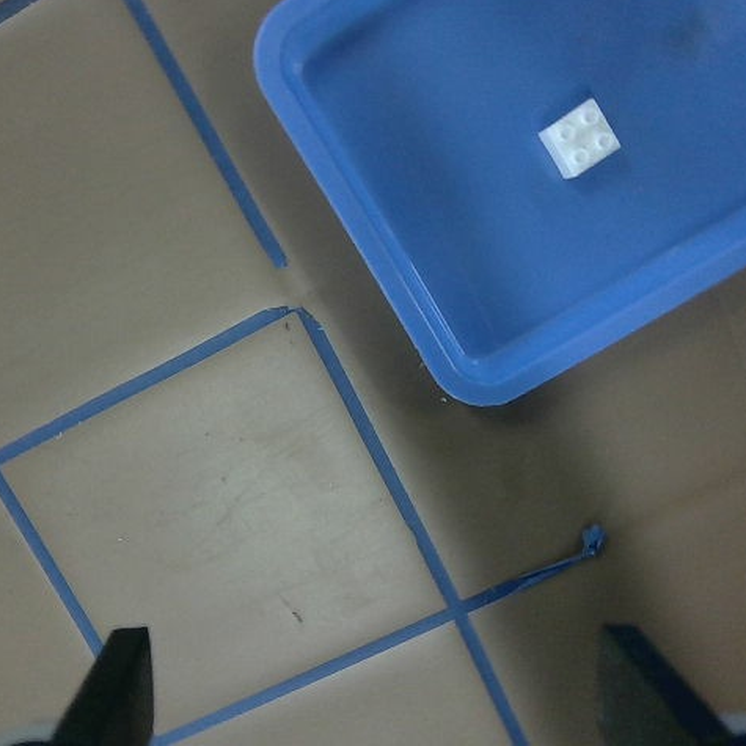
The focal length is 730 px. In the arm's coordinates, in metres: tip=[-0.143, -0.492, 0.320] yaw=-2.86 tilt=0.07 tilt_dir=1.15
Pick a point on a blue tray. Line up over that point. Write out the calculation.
Blue tray: pixel (413, 98)
Where the gripper would land: (361, 379)
Offset right in the image ≈ 0.033 m
Offset up in the image ≈ 0.180 m
Image right, in the arm's axes = (cos(yaw), sin(yaw)) = (cos(-2.86), sin(-2.86)) = (-0.961, -0.278)
Image up, in the arm's axes = (-sin(yaw), cos(yaw)) = (0.278, -0.961)
Move = offset right × image right + offset up × image up = 0.033 × (-0.961, -0.278) + 0.180 × (0.278, -0.961) = (0.018, -0.182) m
New position = tip + move = (-0.143, -0.492) + (0.018, -0.182) = (-0.125, -0.674) m
Length of the move = √(0.018² + (-0.182)²) = 0.183 m
Lined up already (within 0.02 m)? 0.183 ≥ 0.02, so no
